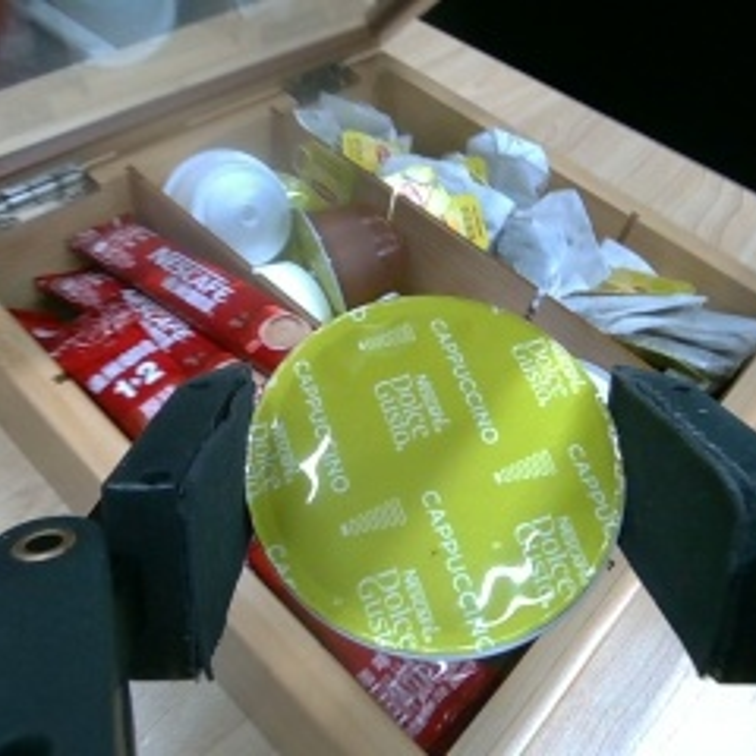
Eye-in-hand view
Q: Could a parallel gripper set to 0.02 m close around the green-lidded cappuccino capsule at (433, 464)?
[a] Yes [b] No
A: b
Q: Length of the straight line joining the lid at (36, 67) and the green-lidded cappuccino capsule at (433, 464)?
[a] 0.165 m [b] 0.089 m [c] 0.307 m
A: a
